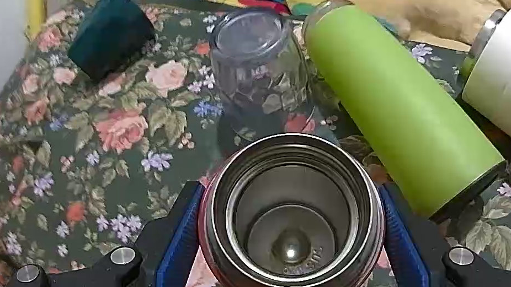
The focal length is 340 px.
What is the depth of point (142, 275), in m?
0.07
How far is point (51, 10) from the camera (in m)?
1.12
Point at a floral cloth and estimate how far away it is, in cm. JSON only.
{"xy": [78, 162], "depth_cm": 28.1}
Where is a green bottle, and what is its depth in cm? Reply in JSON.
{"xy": [430, 147], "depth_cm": 17.9}
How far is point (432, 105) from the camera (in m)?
0.19
